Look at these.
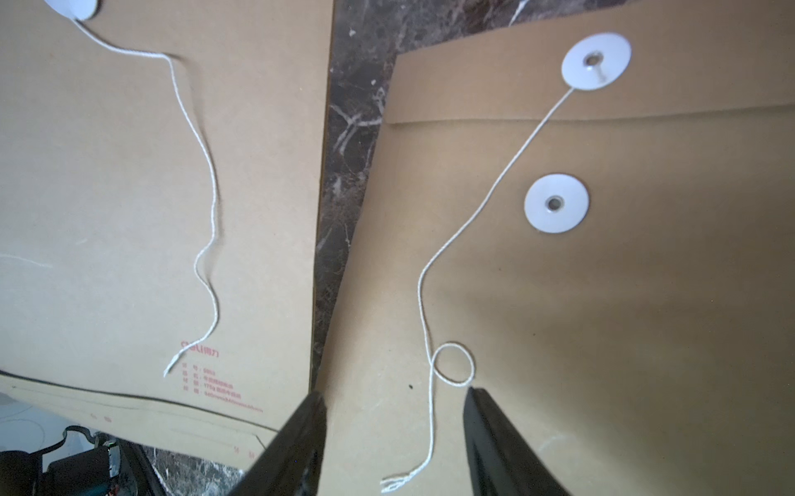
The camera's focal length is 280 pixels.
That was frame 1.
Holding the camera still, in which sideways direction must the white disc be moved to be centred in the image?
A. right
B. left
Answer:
B.
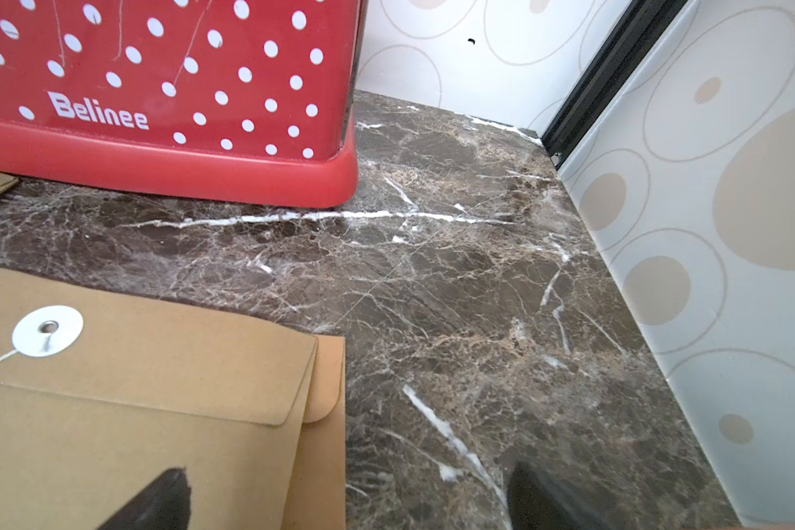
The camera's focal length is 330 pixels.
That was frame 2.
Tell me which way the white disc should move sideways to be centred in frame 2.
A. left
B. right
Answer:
B.
